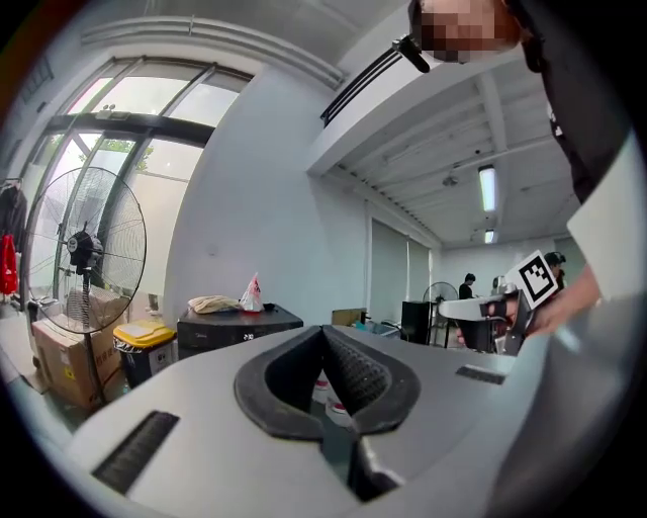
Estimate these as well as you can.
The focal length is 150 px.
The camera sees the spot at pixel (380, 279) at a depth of 2.6 metres.
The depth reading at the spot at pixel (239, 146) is 1.3 metres.
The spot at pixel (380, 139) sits 1.4 metres from the camera.
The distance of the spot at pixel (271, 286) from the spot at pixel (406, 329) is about 2.4 metres.
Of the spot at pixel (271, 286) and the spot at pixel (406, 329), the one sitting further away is the spot at pixel (406, 329).
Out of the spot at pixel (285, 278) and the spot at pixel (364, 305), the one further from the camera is the spot at pixel (364, 305).
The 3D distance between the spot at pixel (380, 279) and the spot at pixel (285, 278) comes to 1.8 metres.
